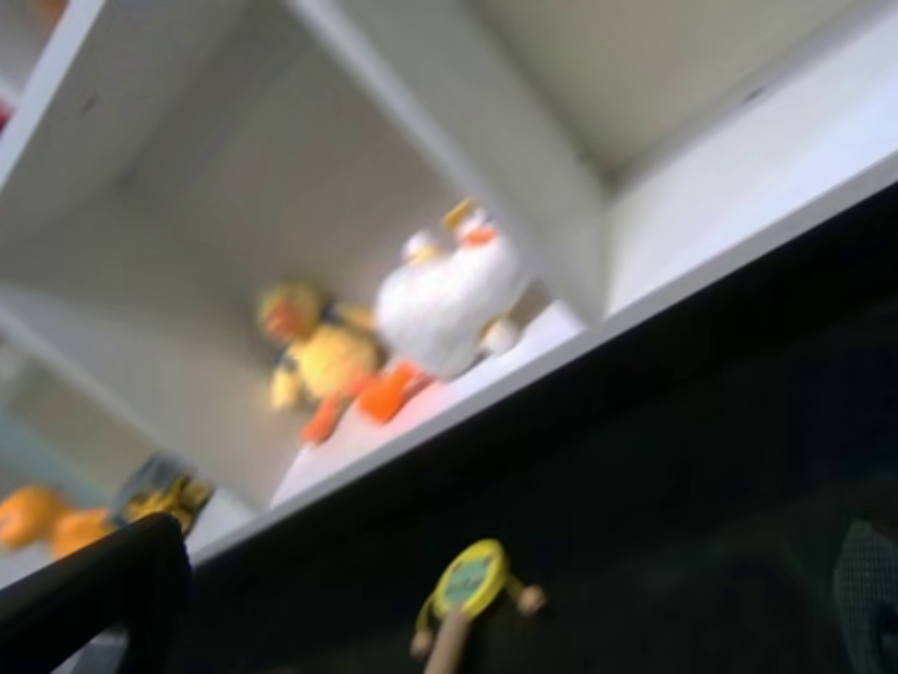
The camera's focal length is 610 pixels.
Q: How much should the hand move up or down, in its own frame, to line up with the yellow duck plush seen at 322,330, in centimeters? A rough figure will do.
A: 15 centimeters down
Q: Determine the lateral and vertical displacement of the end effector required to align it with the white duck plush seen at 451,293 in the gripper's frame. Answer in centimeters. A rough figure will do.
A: 2 centimeters to the left / 7 centimeters down
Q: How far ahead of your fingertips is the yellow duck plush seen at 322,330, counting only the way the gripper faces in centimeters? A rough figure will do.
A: 37 centimeters
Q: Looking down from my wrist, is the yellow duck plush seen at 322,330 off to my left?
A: Yes
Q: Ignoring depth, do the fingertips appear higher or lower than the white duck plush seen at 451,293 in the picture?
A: Lower
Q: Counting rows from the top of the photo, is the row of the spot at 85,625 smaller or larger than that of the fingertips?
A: Larger
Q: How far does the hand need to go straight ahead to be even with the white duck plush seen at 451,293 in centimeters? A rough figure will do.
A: 25 centimeters
